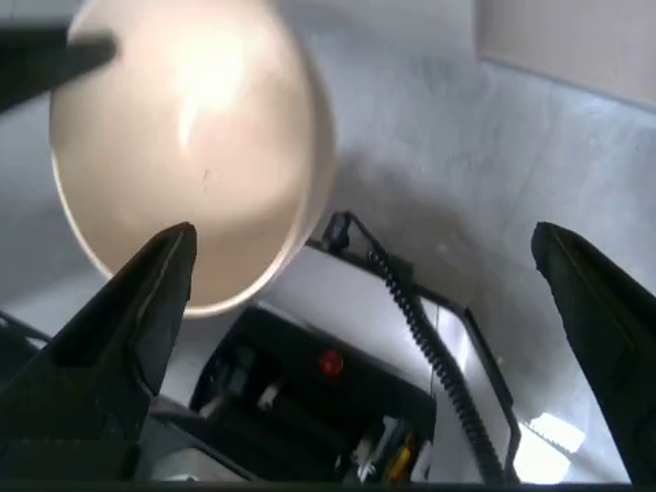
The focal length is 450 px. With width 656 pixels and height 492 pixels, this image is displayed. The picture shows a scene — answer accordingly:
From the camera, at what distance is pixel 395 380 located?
1.727ft

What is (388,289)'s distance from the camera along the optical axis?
1.651 ft

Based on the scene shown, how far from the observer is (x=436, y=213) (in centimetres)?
71.9

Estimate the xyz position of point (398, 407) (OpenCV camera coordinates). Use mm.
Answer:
(84, 192, 533)

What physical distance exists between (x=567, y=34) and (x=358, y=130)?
13.15 inches

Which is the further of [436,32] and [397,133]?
[397,133]

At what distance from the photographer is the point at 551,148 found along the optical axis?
65.4 centimetres

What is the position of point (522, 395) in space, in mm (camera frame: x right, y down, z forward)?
(298, 229, 683)

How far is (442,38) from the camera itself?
0.524 meters

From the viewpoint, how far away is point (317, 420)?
1.900ft

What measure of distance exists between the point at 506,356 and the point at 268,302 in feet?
1.234

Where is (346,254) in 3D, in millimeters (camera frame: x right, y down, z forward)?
(22, 11, 546)

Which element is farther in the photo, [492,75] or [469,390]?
[492,75]

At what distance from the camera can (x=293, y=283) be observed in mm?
580

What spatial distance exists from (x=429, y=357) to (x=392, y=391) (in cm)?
7.7

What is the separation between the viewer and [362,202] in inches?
29.94

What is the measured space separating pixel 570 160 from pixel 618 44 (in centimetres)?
18.0

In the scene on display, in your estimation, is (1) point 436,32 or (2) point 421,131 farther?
(2) point 421,131

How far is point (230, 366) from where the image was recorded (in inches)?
25.35

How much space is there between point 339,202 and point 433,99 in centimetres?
22.6

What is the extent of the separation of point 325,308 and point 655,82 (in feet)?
1.495
